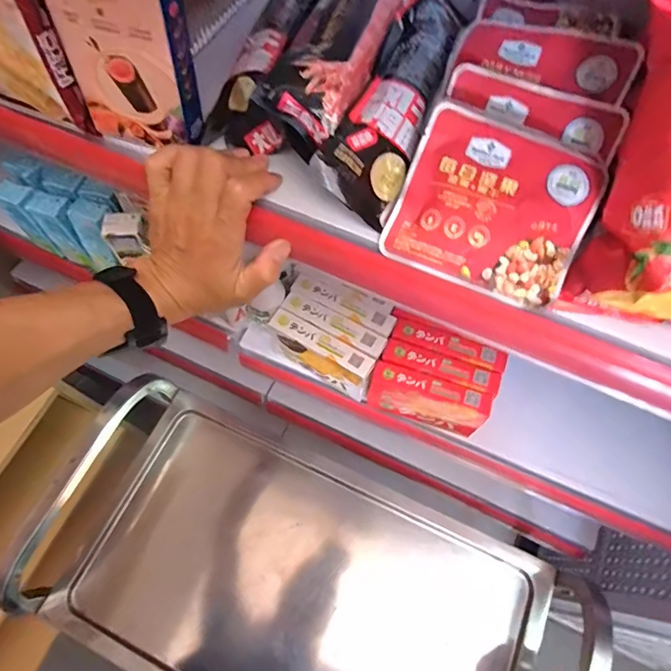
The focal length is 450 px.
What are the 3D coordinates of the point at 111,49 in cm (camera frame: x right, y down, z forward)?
(-15.7, -19.9, 32.1)

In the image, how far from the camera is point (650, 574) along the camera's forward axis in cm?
79.5

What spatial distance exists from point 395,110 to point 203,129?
0.159m

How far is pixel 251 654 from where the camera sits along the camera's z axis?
4.161ft

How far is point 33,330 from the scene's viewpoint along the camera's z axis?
305 mm

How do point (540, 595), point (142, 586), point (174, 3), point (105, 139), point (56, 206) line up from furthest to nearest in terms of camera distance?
point (142, 586)
point (540, 595)
point (56, 206)
point (105, 139)
point (174, 3)

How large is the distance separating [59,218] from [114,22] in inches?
15.89

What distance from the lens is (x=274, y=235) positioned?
1.211 ft

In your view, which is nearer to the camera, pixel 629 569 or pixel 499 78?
pixel 499 78

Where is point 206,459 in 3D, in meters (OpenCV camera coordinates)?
(-0.461, 0.447, 1.584)

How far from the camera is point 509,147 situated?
0.332 m

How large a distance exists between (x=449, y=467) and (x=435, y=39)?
30.74 inches

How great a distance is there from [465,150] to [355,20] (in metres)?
0.128

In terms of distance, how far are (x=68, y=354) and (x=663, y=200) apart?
15.83 inches

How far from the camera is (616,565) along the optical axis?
2.994ft

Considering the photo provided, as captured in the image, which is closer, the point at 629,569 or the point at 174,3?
the point at 174,3

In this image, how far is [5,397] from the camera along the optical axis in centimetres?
30.2

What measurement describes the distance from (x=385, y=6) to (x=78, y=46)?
23.0cm

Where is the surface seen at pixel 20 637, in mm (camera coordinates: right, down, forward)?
(-772, 740, 1063)

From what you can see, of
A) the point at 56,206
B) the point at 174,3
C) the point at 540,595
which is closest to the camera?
the point at 174,3

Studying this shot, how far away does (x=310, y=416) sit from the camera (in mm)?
1011

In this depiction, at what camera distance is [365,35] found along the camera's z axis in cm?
34.4

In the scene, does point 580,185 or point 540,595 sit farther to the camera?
point 540,595
